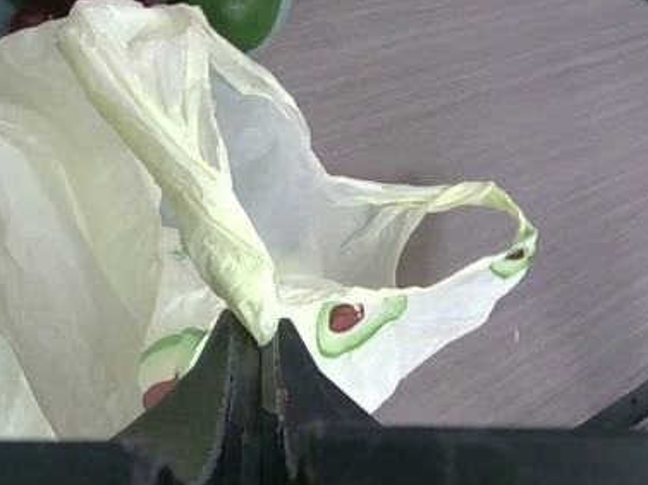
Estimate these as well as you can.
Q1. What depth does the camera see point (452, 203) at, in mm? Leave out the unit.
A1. 466

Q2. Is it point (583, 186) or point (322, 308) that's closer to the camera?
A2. point (322, 308)

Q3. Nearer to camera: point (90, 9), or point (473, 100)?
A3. point (90, 9)

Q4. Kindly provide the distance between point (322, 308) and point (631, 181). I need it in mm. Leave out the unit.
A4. 378

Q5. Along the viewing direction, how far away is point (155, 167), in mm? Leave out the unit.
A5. 132

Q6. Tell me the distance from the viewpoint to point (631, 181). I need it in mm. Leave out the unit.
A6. 614

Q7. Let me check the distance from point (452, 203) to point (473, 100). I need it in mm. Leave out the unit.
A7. 99

